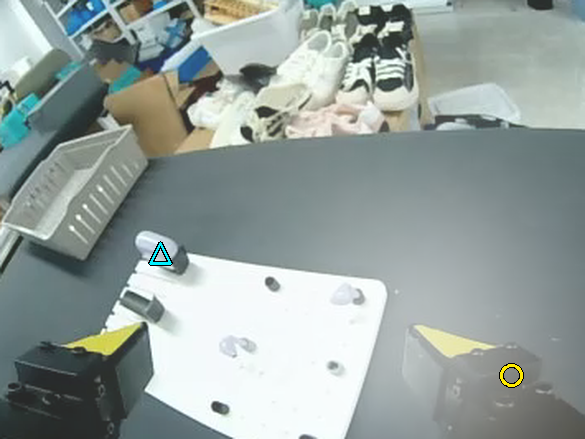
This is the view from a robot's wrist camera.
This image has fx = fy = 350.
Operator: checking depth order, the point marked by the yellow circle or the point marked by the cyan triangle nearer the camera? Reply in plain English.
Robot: Should be the point marked by the yellow circle.
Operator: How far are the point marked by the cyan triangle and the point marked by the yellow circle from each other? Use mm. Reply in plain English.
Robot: Estimated: 328 millimetres.
